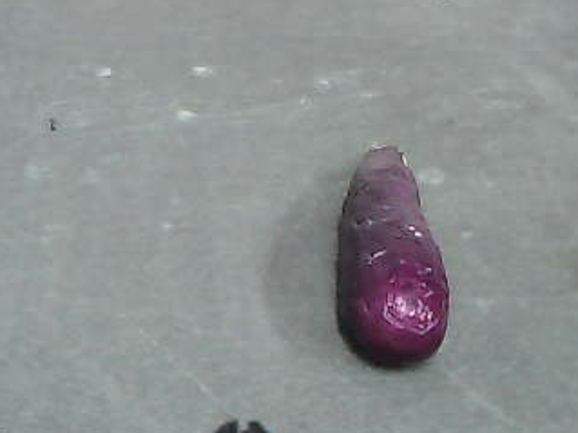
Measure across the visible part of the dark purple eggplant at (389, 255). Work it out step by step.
True span ≈ 4.2 cm
Edge pixels: (337, 255), (439, 255)
Apparent span = 439 − 337 = 102 px
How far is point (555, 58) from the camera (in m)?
0.577
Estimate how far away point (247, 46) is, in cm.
57.9
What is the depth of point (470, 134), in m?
0.475
